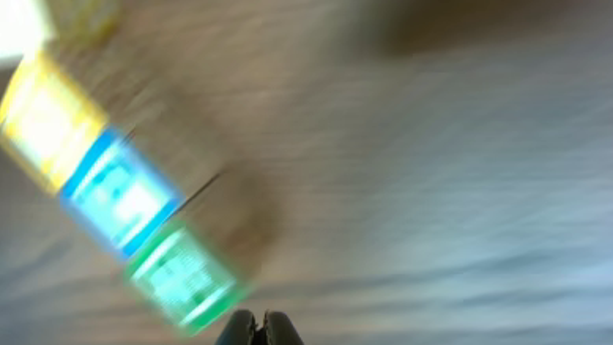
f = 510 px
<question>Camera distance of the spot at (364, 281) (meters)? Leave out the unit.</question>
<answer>0.162</answer>
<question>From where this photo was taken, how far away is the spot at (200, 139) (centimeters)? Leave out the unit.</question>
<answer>16.0</answer>
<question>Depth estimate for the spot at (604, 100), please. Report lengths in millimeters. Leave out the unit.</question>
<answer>118</answer>
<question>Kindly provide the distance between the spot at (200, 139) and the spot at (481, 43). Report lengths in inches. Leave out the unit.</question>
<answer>3.4</answer>
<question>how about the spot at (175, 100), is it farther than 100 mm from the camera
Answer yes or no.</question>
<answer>Yes</answer>
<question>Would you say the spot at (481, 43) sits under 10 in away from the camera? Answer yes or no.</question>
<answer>Yes</answer>
